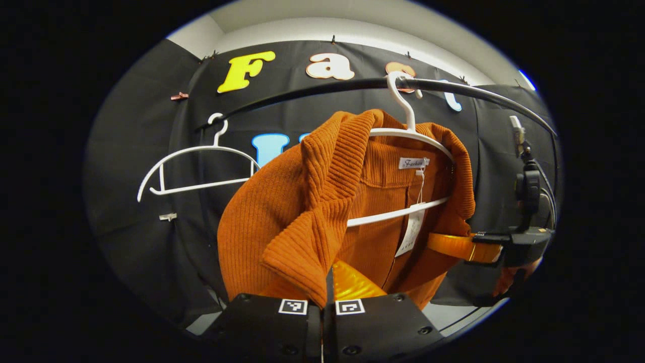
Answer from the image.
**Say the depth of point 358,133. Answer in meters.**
0.118 m.

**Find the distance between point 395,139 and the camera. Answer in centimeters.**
17.6 cm.

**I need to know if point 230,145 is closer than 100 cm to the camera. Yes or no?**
Yes.

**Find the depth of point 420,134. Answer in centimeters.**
16.5 cm.

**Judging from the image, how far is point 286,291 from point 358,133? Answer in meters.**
0.136 m.

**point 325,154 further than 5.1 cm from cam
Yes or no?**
Yes.

